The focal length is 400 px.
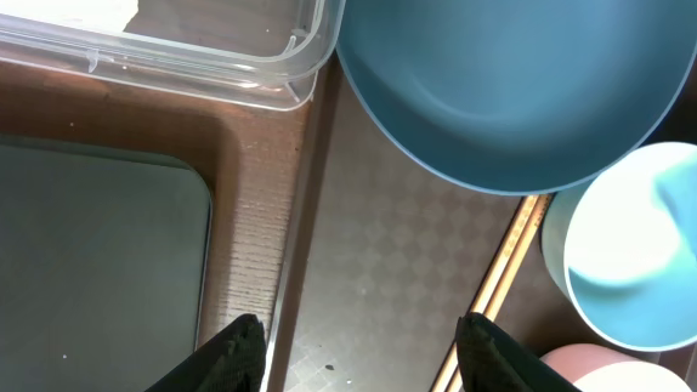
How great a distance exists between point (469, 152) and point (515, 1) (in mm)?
99

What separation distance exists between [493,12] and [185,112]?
0.194m

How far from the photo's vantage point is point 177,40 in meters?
0.221

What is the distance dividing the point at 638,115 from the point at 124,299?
319 mm

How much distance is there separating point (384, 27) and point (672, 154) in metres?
0.188

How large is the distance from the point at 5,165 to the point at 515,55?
0.303 meters

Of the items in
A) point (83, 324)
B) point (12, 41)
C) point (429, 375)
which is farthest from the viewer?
point (429, 375)

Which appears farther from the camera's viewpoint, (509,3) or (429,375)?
(429,375)

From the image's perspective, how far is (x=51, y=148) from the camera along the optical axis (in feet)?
0.724

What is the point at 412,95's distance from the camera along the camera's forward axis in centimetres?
23.6

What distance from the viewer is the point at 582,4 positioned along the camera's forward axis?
0.797 ft

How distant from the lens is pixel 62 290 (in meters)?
0.230

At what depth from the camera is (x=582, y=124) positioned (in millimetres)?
240

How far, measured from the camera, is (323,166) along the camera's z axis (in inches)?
9.41

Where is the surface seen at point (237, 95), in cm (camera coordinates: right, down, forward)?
(-6.4, -5.8, 22.8)

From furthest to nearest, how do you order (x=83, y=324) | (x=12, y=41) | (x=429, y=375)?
(x=429, y=375)
(x=83, y=324)
(x=12, y=41)

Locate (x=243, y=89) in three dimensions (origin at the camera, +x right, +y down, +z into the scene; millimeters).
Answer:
(-60, -62, 228)

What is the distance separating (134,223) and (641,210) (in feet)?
1.075

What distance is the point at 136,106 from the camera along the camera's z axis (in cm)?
22.3

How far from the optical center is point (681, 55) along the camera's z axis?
212 millimetres

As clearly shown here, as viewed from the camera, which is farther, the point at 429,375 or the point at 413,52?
the point at 429,375

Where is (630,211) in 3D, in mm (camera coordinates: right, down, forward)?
(194, 11, 265)

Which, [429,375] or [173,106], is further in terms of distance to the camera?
[429,375]
